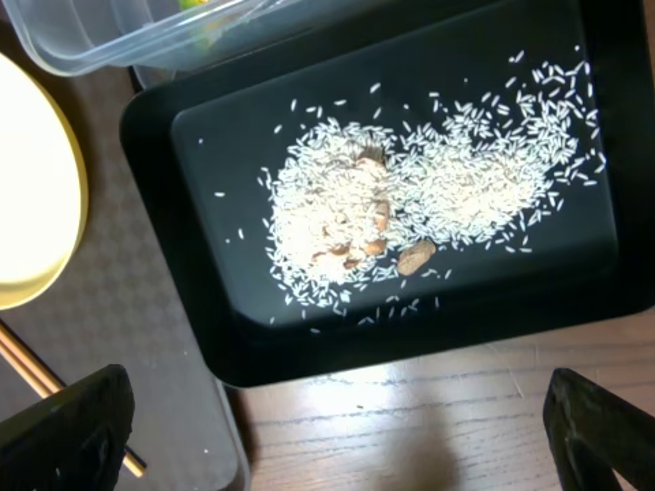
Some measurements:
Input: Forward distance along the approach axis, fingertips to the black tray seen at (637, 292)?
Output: around 13.7 centimeters
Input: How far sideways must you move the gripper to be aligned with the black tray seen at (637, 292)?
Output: right: 16.6 centimeters
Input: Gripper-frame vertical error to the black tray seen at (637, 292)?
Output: down: 5.3 centimeters
